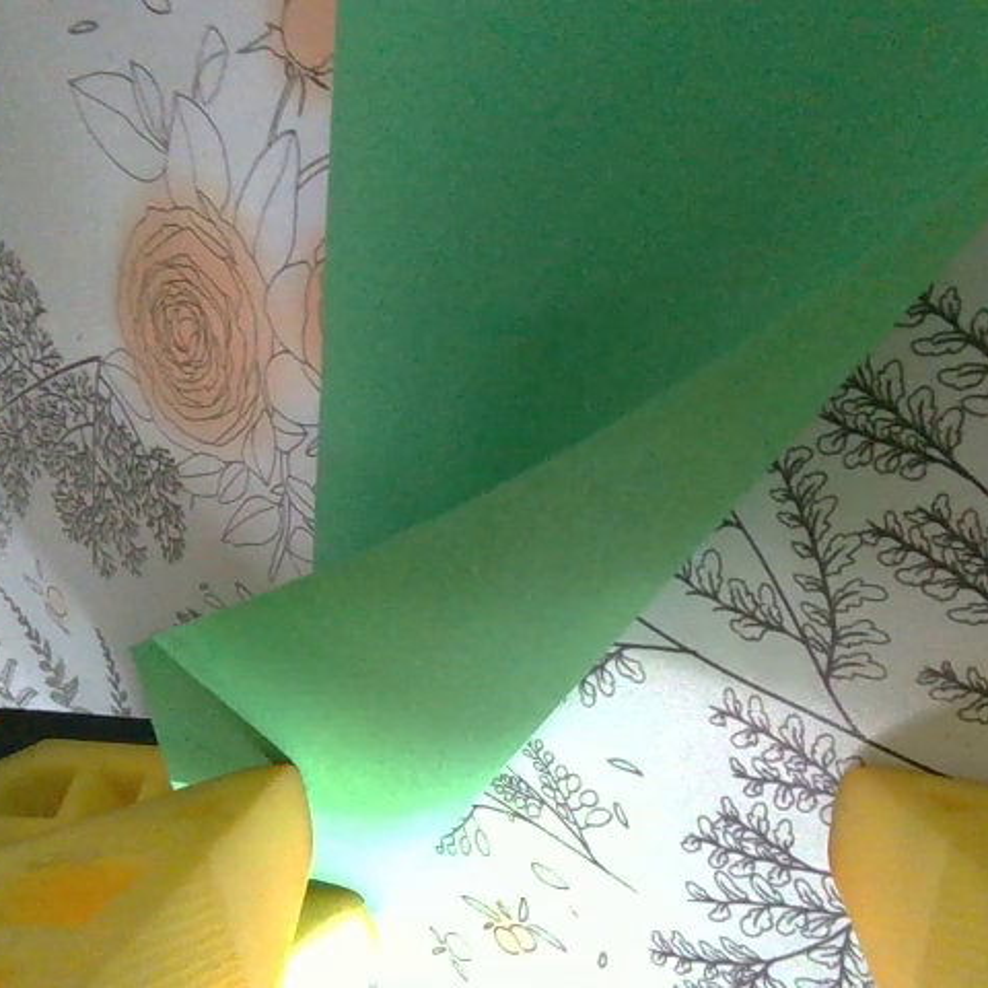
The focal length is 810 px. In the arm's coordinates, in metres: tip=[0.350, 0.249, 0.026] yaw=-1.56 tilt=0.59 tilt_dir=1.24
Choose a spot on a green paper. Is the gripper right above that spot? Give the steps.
Green paper: pixel (630, 225)
Spot straight below the gripper: (637, 740)
Error right in the picture ≈ 0.001 m
Error up in the picture ≈ 0.064 m
Picture right, in the arm's axes = (cos(yaw), sin(yaw)) = (cos(-1.56), sin(-1.56)) = (0.011, -1.000)
Picture up, in the arm's axes = (-sin(yaw), cos(yaw)) = (1.000, 0.011)
Move = error right * picture right + error up * picture up = 0.001 * (0.011, -1.000) + 0.064 * (1.000, 0.011) = (0.064, 0.000) m
New position = tip + move = (0.350, 0.249) + (0.064, 0.000) = (0.414, 0.249) m
Distance to move = sqrt(0.064^2 + 0.000^2) = 0.064 m
Lined up (within 0.02 m)? 0.064 >= 0.02, so no
